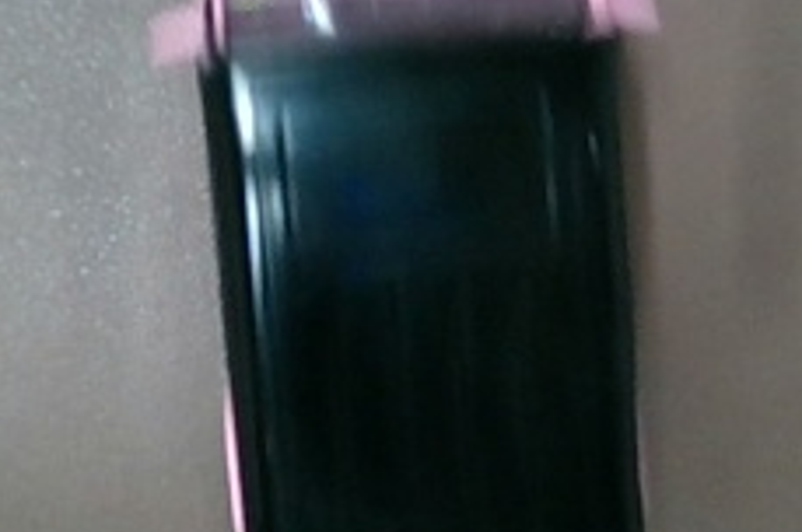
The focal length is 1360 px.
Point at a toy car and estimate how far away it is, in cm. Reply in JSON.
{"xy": [408, 19], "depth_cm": 15.7}
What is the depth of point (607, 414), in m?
0.16
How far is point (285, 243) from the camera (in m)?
0.15
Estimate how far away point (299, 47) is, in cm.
15.5
